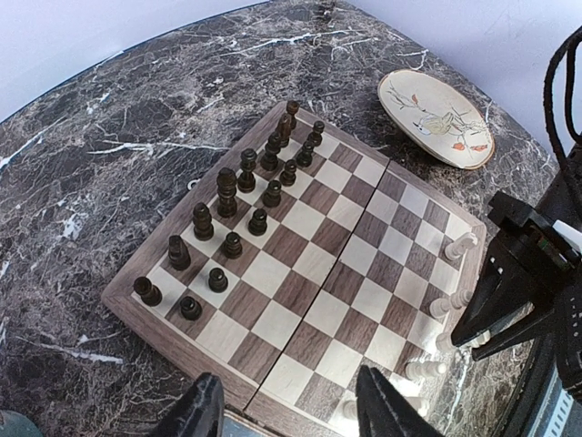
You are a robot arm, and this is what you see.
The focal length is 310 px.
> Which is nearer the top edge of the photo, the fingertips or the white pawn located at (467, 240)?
The white pawn located at (467, 240) is closer to the top edge than the fingertips.
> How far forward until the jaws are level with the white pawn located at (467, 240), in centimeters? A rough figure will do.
17 cm more.
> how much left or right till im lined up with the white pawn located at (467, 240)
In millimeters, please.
It's 169 mm right.
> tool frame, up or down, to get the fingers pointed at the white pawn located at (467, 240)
Shift down.
